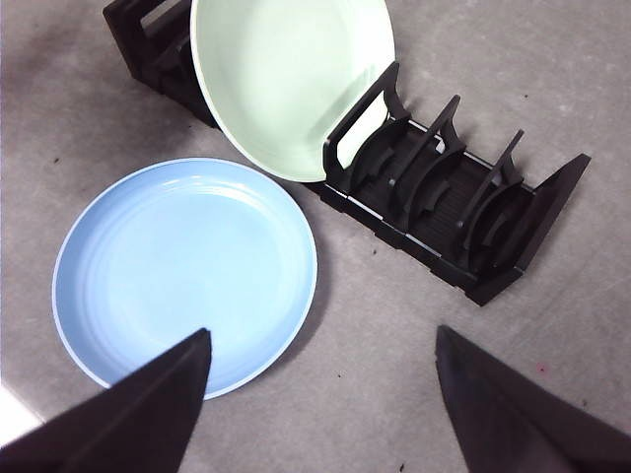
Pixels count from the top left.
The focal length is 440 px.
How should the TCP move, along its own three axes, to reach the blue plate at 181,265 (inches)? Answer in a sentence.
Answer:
Shift 4.6 inches to the left, 3.2 inches down and 8.9 inches forward.
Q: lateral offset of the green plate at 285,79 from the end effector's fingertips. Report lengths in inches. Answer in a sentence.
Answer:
My estimate is 1.2 inches to the left.
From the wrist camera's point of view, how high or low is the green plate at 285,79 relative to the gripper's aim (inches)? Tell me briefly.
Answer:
Estimate: 2.3 inches up.
